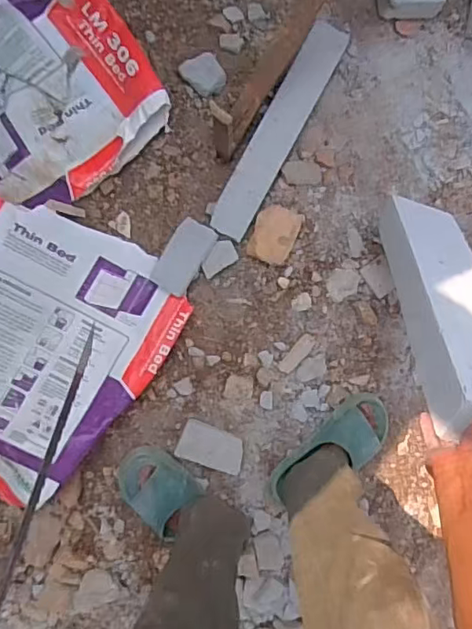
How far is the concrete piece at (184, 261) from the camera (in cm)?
104.2
